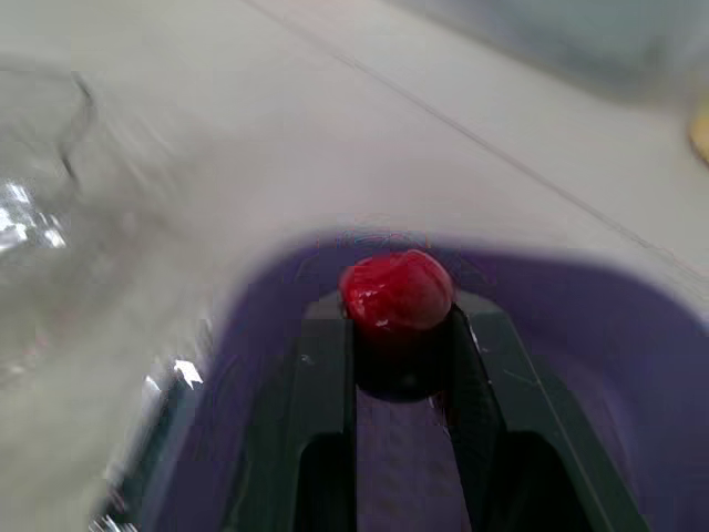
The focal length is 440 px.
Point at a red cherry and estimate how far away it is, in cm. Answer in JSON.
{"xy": [397, 294], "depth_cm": 7.7}
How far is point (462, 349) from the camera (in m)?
0.07
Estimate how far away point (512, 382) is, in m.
0.06
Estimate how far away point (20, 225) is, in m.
0.24
